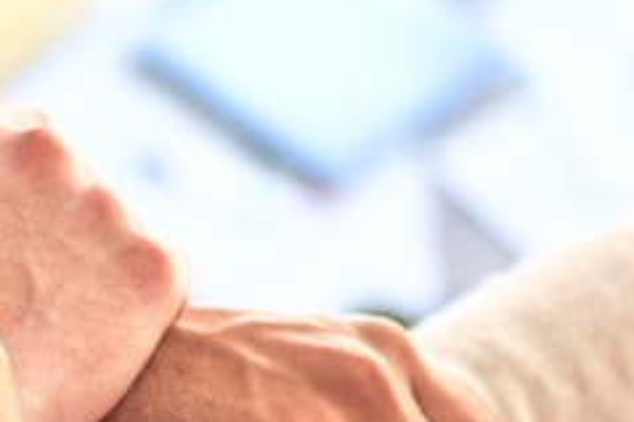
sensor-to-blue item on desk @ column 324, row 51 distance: 1.46 metres
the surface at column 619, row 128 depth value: 1.53 metres
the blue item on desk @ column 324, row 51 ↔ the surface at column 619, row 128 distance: 0.22 metres
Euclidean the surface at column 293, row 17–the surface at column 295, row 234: 0.18 metres
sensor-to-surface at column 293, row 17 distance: 1.48 metres
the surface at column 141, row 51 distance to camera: 1.43 metres
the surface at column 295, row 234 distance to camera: 1.37 metres
